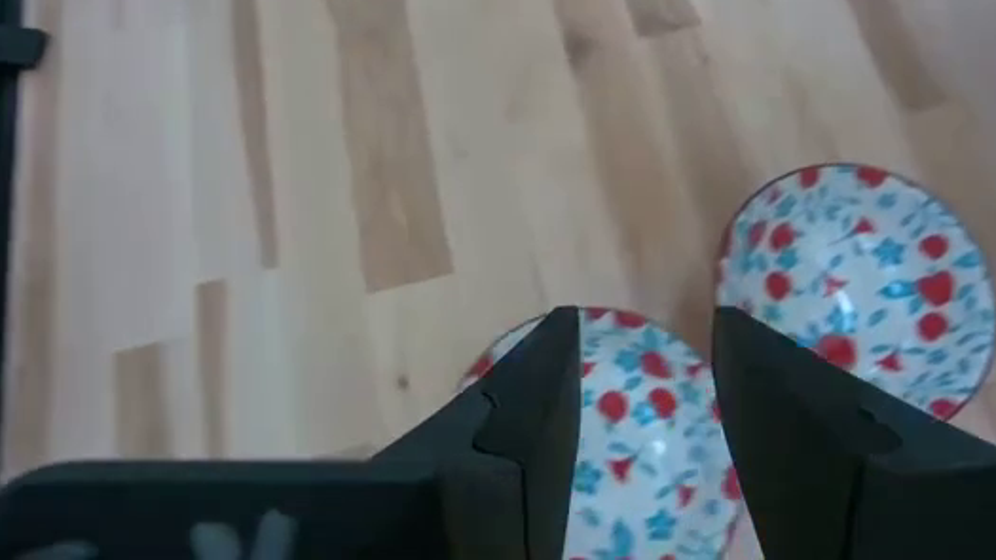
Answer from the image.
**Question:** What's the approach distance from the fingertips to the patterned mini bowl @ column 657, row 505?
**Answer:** roughly 11.6cm

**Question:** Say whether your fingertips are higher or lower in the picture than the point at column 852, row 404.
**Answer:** higher

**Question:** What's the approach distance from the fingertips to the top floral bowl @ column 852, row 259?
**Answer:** roughly 18.8cm

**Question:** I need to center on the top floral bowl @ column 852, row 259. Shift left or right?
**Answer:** right

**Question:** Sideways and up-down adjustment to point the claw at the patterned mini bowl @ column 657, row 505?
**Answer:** 1.9cm to the right / 15.6cm down

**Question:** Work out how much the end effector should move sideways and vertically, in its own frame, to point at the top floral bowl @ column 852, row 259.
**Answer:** 12.1cm to the right / 6.9cm down

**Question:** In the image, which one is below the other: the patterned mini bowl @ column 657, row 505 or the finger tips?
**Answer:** the patterned mini bowl @ column 657, row 505

